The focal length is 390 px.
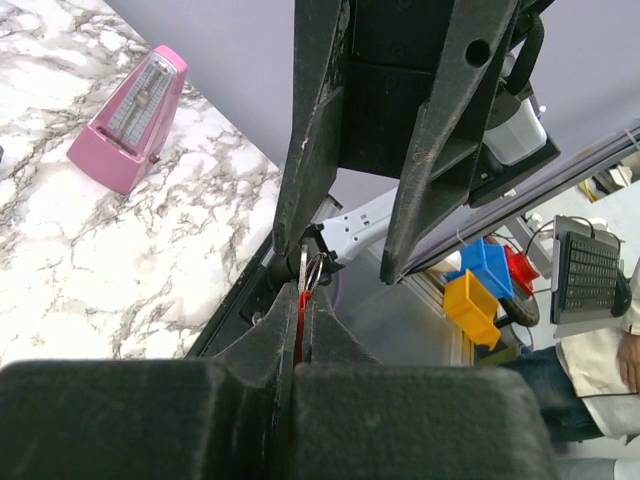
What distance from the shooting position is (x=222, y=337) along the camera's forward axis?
0.559 meters

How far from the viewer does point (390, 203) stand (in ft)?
1.814

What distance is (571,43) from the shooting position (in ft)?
2.005

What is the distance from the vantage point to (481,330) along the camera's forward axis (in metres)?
0.992

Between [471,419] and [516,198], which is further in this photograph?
[516,198]

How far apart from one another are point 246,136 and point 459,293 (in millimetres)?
647

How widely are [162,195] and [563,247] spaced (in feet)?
2.059

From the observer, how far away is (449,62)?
129 mm

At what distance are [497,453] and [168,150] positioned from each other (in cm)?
71.0

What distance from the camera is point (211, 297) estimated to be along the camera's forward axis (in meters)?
0.579

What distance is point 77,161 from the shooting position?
53.2 centimetres

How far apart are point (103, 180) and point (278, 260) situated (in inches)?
11.75

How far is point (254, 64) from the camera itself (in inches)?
30.07

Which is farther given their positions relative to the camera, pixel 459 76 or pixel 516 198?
pixel 516 198

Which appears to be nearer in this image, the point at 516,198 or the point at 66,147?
the point at 66,147

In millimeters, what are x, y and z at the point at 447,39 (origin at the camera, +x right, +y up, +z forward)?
(41, 68, 129)

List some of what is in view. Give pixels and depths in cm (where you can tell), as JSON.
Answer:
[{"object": "thin red keyring", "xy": [302, 300]}, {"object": "pink metronome", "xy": [130, 115], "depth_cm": 49.7}]

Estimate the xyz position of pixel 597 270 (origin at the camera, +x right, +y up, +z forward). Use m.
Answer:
(0.496, -0.046, 0.699)
